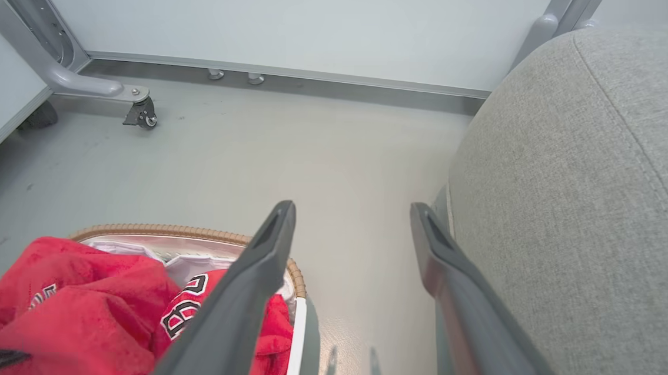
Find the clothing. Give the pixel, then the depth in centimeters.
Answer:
(83, 304), 18.8 centimeters

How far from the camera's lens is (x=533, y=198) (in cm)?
20.6

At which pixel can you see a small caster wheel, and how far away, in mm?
(142, 113), 577 mm

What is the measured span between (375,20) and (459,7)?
14.1cm

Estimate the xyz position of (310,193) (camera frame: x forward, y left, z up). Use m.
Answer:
(0.524, 0.042, -0.012)

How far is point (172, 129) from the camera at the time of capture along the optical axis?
0.618 metres

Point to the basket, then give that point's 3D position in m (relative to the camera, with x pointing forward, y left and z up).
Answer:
[159,230], at (0.321, 0.192, -0.047)

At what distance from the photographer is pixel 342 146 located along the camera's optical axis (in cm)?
58.8

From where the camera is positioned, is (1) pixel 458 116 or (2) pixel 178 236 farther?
(1) pixel 458 116

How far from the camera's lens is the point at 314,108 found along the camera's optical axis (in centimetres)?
65.6

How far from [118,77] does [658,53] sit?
0.961 m

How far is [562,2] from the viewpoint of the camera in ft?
1.405

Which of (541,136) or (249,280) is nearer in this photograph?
(249,280)

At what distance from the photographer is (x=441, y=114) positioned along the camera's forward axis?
2.115 feet

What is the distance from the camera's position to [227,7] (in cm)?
52.5

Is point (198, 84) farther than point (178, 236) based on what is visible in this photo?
Yes

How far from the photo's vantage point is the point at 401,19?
49.4 cm

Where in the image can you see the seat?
(582, 210)

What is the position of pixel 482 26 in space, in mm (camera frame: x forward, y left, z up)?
(479, -254, 277)

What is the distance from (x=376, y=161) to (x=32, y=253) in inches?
19.50

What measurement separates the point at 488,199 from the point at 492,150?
50 millimetres
